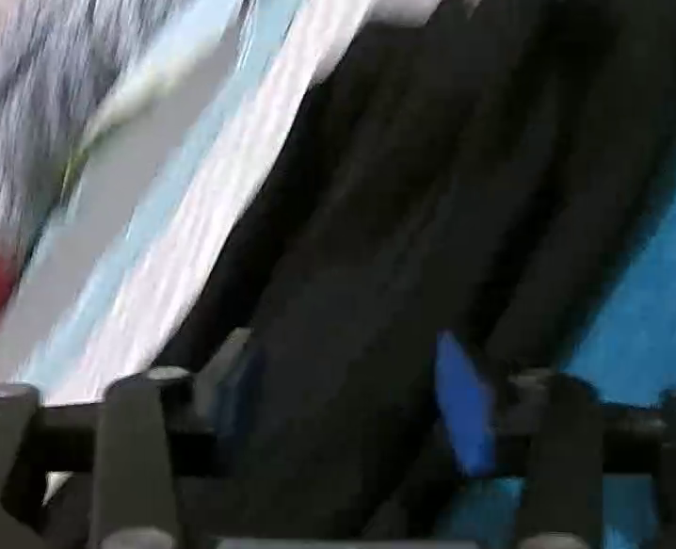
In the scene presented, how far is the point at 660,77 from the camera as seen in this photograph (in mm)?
169

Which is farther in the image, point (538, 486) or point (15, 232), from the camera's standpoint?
point (15, 232)

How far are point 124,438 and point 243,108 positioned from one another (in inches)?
16.81

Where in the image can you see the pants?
(456,158)

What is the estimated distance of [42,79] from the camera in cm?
74.7

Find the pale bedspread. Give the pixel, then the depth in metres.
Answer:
[209, 177], 0.459 metres

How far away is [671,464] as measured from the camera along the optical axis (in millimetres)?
74

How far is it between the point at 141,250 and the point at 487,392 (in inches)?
16.74

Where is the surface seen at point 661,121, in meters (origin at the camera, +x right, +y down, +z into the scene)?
(0.085, -0.039, 0.168)

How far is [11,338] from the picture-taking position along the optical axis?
67.2cm

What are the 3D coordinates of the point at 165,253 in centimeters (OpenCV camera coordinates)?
(-11.2, -1.2, 44.9)

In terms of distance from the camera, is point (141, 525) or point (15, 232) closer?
point (141, 525)

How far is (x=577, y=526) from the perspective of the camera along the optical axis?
0.062 m

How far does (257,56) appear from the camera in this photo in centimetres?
52.2

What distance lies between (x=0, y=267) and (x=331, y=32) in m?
0.492

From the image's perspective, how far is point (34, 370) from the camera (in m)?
0.552

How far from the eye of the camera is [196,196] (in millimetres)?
462

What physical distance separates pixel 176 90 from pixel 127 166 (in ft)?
0.293
